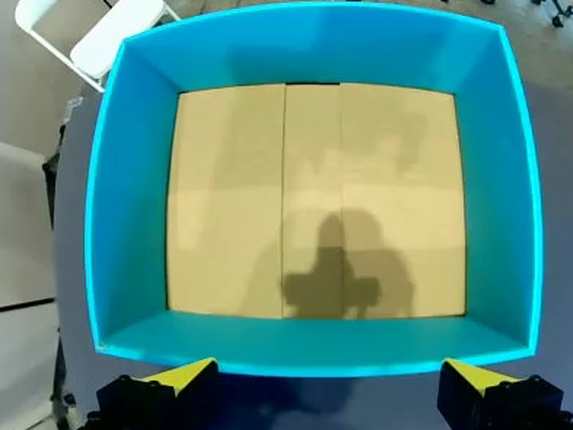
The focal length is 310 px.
**Please report the distance between the lens and point (441, 201). Tell me briefly.**
320 mm.

**hey which is further back, point (234, 18) or point (532, 165)
Tell me briefly.**
Point (234, 18) is the farther one.

**Of point (207, 398) and point (556, 184), which has the smaller depth? Tell me briefly.**
Point (207, 398) is in front.

**Please verify whether the lens is less than 100 mm from point (425, 325). (yes/no)**
no

**Camera distance of point (524, 273)? Tell me briefly.**
Estimated at 190 mm.

